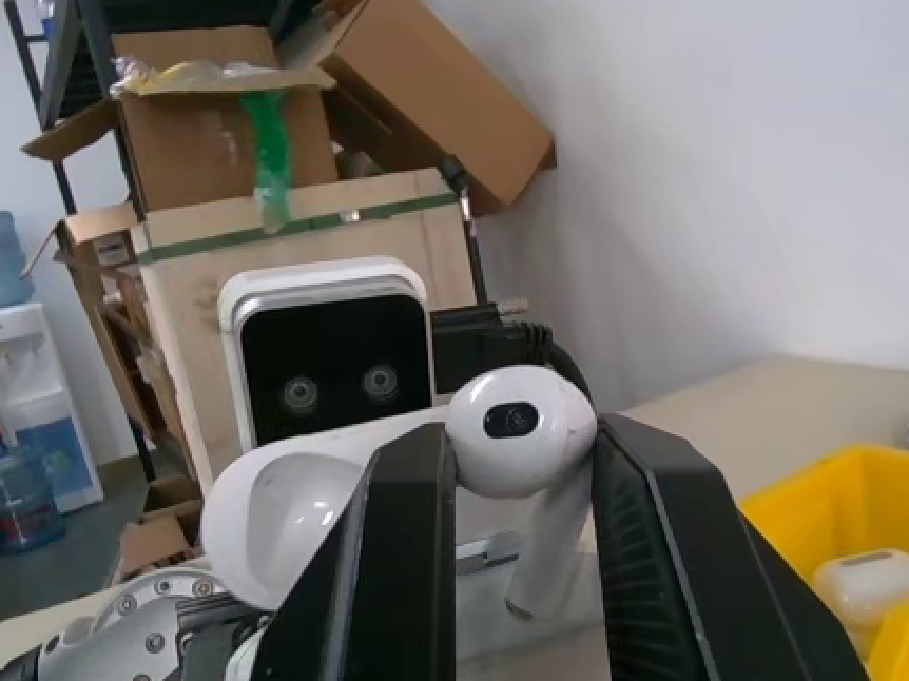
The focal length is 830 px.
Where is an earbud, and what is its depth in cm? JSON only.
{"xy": [521, 426], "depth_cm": 9.6}
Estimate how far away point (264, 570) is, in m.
0.12
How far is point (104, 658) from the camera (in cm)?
22.0
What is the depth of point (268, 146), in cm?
107.8
